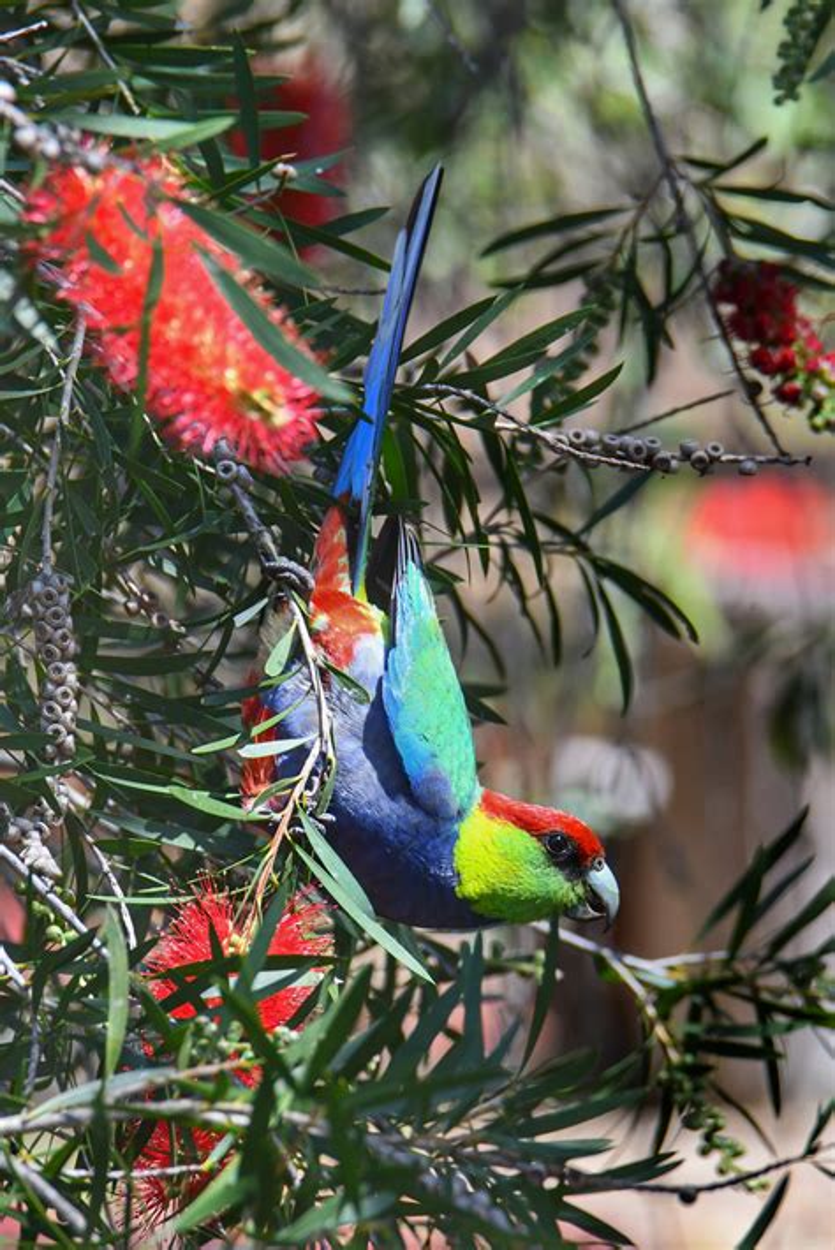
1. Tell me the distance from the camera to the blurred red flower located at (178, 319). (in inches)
roughly 29.6 inches
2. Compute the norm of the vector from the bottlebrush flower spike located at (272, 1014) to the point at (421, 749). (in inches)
roughly 8.3 inches
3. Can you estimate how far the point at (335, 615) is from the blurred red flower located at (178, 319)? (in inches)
roughly 13.4 inches
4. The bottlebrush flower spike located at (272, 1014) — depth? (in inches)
roughly 34.1 inches
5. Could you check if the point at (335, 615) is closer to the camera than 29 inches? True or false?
false
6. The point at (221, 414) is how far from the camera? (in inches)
roughly 30.1 inches
